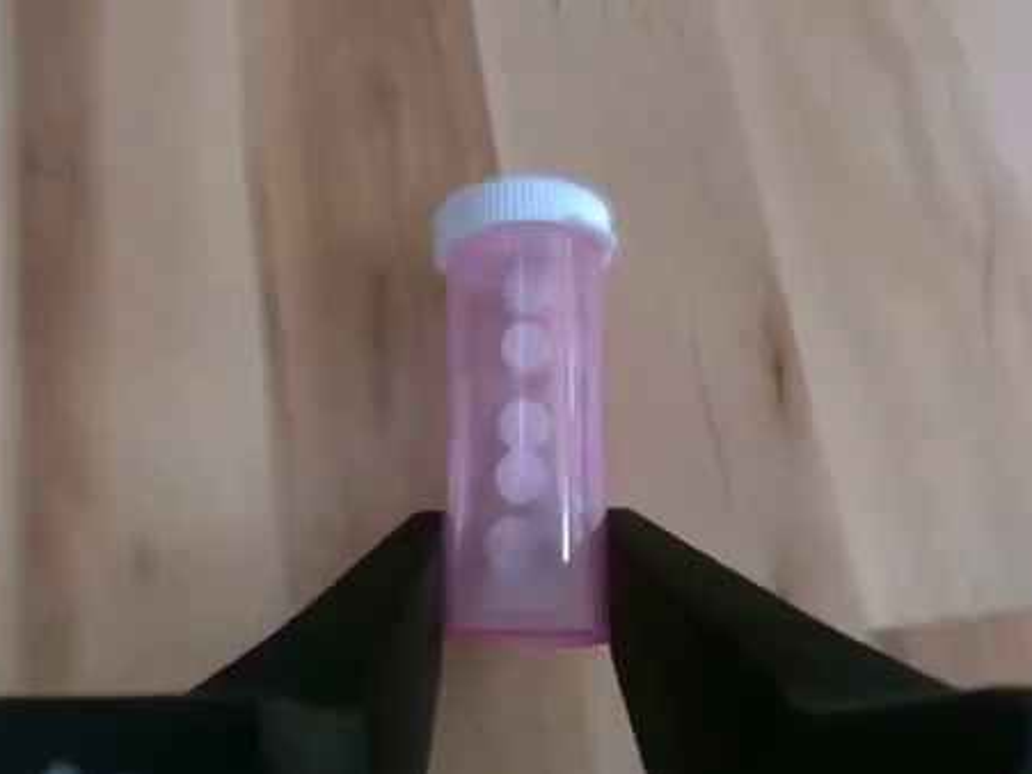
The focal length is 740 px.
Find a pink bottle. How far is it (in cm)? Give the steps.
Location: (525, 227)
Opposite edges: (525, 177), (525, 640)
Size in the image = 640 - 177 = 463 px
True size ≈ 6.3 cm
Distance from the camera = focal length · true size / size in the image = 740 · 6.3 / 463 = 10.1 cm
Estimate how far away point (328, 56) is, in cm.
13.7
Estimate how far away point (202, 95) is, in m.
0.136
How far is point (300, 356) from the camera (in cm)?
12.5
